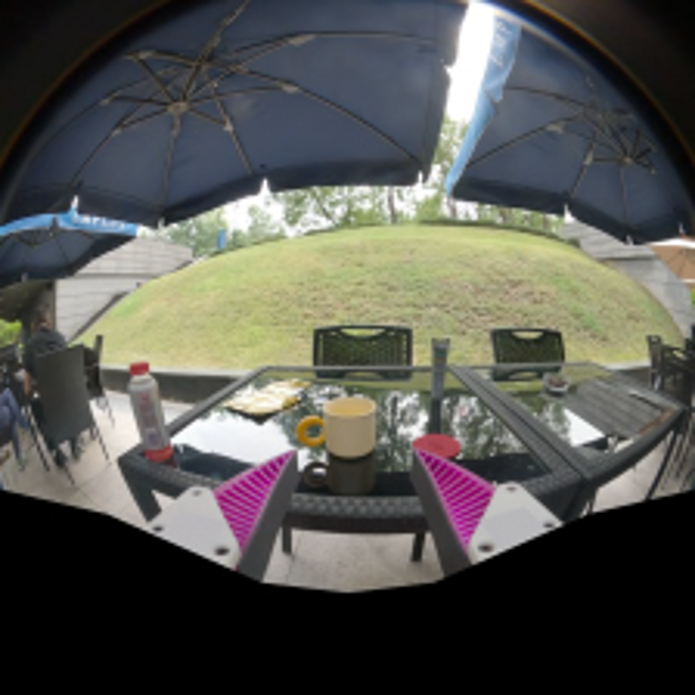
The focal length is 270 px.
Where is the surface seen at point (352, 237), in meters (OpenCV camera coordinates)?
(0.086, -2.274, 5.330)

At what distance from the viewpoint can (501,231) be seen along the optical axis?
16.540ft

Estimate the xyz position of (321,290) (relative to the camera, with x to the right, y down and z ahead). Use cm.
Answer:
(-42.5, -89.9, 422.5)

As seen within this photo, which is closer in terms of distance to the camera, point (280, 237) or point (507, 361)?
point (507, 361)

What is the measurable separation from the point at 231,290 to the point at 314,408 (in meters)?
4.588

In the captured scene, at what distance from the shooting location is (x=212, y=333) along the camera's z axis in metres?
3.858

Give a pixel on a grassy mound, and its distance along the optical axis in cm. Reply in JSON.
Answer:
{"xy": [342, 286], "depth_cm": 423.0}

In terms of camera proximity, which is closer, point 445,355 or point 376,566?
point 445,355

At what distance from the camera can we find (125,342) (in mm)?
4098

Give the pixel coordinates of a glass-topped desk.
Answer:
(529, 411)

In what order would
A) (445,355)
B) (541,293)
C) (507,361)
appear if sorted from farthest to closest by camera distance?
(541,293)
(507,361)
(445,355)

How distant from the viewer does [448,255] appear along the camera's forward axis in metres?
4.633

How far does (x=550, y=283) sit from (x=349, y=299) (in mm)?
3769

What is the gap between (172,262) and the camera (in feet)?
17.541

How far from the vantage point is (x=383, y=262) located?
4.633 metres

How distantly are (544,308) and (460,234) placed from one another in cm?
252.5

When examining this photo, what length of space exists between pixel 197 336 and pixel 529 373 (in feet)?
14.219

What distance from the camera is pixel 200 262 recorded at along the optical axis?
5.547m

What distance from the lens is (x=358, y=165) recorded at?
5.631 ft
